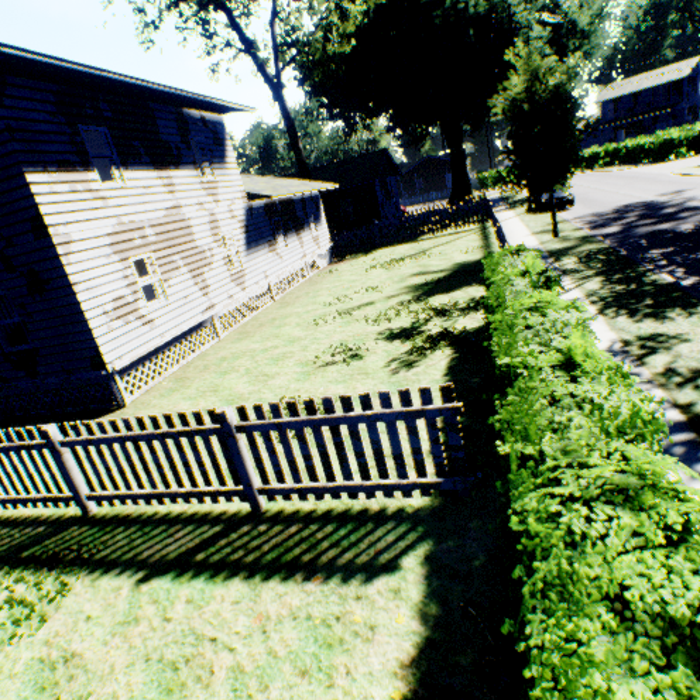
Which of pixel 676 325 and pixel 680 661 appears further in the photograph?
pixel 676 325

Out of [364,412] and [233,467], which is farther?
[233,467]

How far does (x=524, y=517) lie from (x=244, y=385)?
9.20 m

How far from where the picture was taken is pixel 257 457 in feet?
20.4

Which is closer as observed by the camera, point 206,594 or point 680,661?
point 680,661

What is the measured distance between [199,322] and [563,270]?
39.6 ft

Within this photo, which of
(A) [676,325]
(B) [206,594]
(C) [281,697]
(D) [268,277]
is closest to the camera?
(C) [281,697]

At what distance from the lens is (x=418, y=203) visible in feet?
230

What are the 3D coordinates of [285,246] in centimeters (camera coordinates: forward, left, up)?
(2291, 327, 530)

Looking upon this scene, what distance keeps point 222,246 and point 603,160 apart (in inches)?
2056

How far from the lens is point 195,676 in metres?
4.33

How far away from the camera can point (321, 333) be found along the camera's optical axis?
14.2m

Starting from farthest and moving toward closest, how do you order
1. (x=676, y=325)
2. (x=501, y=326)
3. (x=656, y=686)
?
(x=676, y=325)
(x=501, y=326)
(x=656, y=686)

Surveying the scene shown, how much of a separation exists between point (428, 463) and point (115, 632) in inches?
169

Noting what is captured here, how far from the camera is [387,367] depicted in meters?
10.4

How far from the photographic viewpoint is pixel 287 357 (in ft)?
41.9

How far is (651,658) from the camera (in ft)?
6.59

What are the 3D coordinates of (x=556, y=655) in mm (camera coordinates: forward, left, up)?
(2319, -1048, -1545)

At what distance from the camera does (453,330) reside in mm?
11538

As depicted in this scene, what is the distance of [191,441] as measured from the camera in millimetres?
6413

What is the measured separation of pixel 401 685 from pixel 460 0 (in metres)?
40.9

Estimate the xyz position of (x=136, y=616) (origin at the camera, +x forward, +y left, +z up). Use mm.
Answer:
(5195, 2422, -3010)

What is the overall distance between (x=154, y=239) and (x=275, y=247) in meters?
8.43
